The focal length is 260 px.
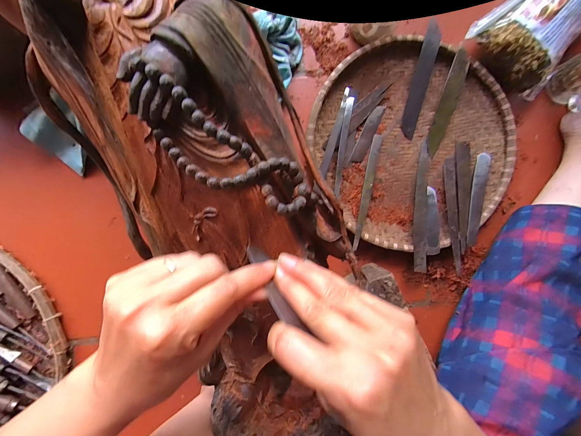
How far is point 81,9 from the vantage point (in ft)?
0.563

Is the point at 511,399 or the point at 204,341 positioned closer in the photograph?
the point at 204,341

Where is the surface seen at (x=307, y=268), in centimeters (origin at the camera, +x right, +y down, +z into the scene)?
(1.2, 3.5, 18.4)

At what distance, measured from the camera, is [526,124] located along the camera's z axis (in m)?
0.469

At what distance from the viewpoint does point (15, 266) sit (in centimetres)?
39.8

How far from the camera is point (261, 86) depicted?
8.02 inches

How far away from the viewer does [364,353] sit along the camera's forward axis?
138mm

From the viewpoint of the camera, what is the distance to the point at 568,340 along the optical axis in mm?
318

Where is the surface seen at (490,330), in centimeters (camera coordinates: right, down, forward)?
(26.5, 14.9, 34.6)

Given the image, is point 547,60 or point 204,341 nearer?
point 204,341

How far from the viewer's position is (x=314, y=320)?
0.535 ft

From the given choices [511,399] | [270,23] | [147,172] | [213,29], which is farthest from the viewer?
[270,23]

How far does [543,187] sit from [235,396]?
573mm

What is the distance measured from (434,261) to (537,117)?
321mm

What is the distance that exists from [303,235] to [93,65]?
0.654ft

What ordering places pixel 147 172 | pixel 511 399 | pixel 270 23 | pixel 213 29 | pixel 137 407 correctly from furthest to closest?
pixel 270 23 → pixel 511 399 → pixel 147 172 → pixel 213 29 → pixel 137 407

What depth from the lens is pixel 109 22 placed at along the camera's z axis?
17.9 cm

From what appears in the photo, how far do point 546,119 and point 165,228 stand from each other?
2.095 ft

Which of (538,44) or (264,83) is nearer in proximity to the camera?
(264,83)

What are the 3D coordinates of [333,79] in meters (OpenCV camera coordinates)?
(0.067, -0.218, 0.411)

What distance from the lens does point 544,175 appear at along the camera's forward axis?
45.6cm

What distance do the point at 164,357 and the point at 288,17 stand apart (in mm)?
473

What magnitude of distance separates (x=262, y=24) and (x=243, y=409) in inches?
18.57
